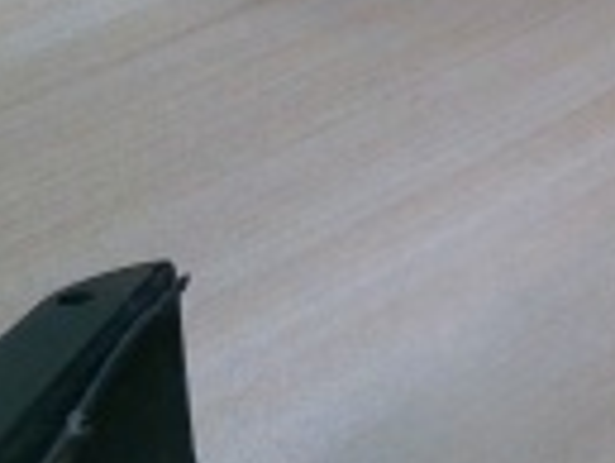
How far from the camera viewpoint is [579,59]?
7.12 inches

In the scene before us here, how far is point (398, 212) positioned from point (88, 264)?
4.7 centimetres

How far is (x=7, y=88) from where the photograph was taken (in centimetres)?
17.0

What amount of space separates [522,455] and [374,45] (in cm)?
7.5

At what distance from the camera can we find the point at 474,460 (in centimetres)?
14.4

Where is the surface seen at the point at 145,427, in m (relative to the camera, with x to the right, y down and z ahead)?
(-0.013, 0.017, 0.091)

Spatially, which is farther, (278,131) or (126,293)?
(278,131)

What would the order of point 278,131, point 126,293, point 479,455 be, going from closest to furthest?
1. point 126,293
2. point 479,455
3. point 278,131

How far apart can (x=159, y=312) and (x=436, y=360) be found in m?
0.067

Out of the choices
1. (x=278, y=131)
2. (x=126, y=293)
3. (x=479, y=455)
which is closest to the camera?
(x=126, y=293)

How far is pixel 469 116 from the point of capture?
173 mm

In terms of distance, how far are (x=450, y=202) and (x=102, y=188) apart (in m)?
0.053

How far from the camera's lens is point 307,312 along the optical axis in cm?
15.4

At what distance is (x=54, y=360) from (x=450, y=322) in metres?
0.084

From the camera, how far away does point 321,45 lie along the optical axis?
0.178 metres

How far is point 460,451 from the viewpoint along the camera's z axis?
14.5cm

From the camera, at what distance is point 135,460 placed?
0.089 metres

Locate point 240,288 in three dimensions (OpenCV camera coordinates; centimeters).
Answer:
(-0.9, 0.8, 15.6)

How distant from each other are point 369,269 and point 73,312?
0.074 m

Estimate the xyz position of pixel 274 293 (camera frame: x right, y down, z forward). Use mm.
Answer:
(-4, 9, 156)

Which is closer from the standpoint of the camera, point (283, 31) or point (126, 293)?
point (126, 293)

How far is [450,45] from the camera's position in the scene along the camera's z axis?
7.10 inches

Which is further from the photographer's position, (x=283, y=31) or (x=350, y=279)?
(x=283, y=31)
